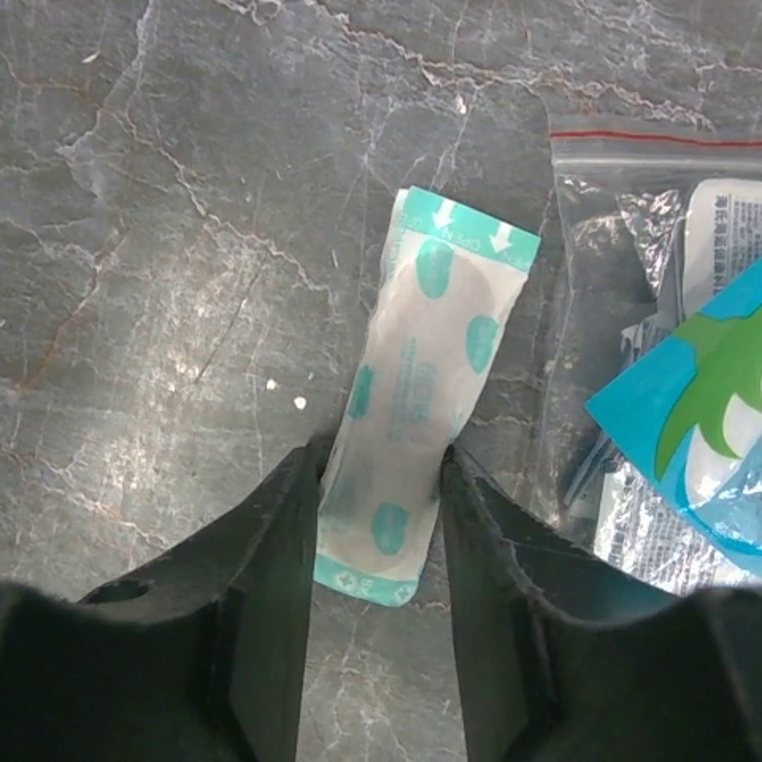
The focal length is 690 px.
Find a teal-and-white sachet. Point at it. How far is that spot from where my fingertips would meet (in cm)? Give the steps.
Where the fingertips would meet: pixel (379, 460), depth: about 15.0 cm
Teal-and-white sachet: pixel (457, 257), depth: about 14.4 cm
Forward = object depth - fingertip depth = 14.4 - 15.0 = -0.6 cm
Right of the fingertips: about 1.6 cm
Down from the fingertips: about -4.3 cm
Straight-line distance = sqrt(forward^2 + right^2 + down^2) = sqrt((-0.6)^2 + 1.6^2 + (-4.3)^2) = 4.6 cm
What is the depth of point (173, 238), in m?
0.15
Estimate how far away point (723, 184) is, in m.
0.14
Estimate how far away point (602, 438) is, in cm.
14.8
